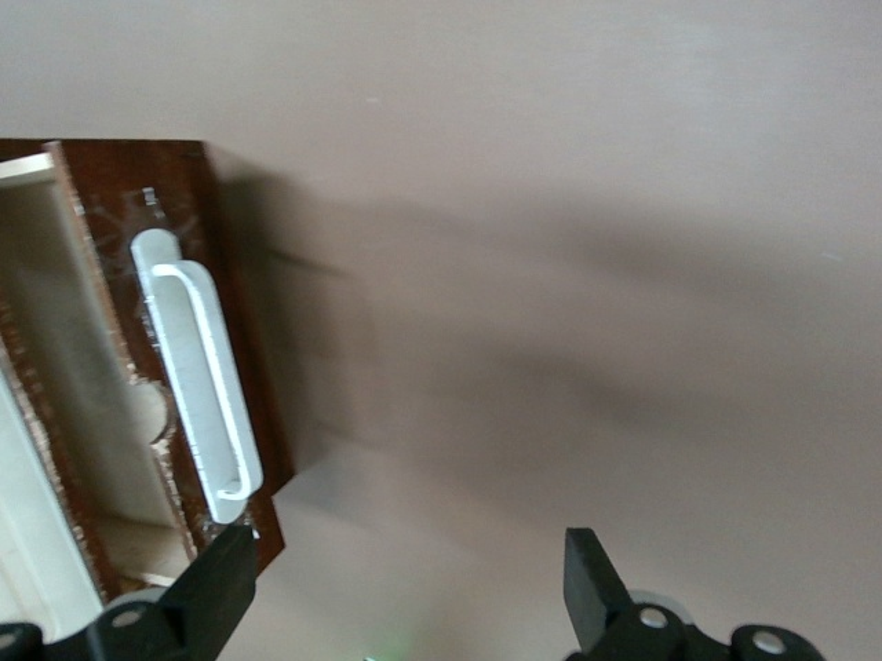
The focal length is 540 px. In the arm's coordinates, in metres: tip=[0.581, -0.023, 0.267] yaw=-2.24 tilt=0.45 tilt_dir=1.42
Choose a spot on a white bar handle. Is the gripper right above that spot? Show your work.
White bar handle: at (179, 289)
Going straight down, the gripper lands at: (568, 281)
Error right in the picture: about -0.223 m
Error up in the picture: about 0.012 m
Picture right, in the arm's axes = (cos(yaw), sin(yaw)) = (cos(-2.24), sin(-2.24)) = (-0.620, -0.784)
Picture up, in the arm's axes = (-sin(yaw), cos(yaw)) = (0.784, -0.620)
Move = error right * picture right + error up * picture up = -0.223 * (-0.620, -0.784) + 0.012 * (0.784, -0.620) = (0.148, 0.167) m
Goal = tip + move = (0.581, -0.023) + (0.148, 0.167) = (0.729, 0.144) m
Distance to move = sqrt(0.148^2 + 0.167^2) = 0.223 m
Lined up (within 0.02 m)? 0.223 >= 0.02, so no
